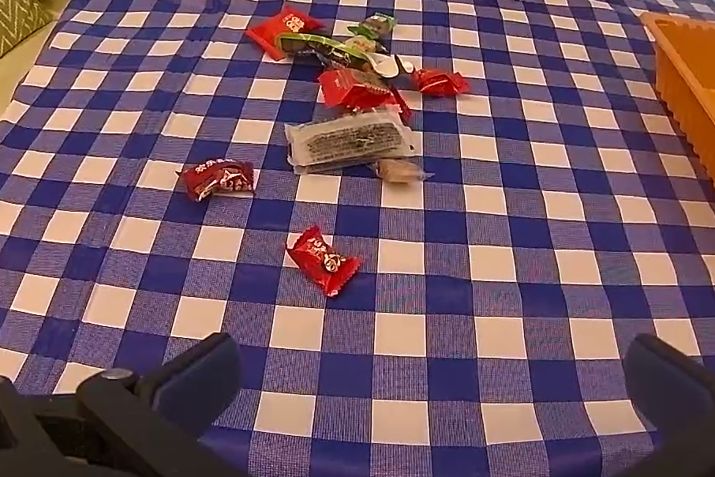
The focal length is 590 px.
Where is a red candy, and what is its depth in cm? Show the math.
Pixel: (312, 253)
Endpoints: (299, 237), (347, 281)
Apparent span = sqrt((347 - 299)^2 + (281 - 237)^2) = 65 px
True span ≈ 3.7 cm
Distance = focal length * true span / apparent span = 590 * 3.7 / 65 = 33.6 cm
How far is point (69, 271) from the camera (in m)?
0.31
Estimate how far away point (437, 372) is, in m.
0.30
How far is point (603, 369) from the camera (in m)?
0.31
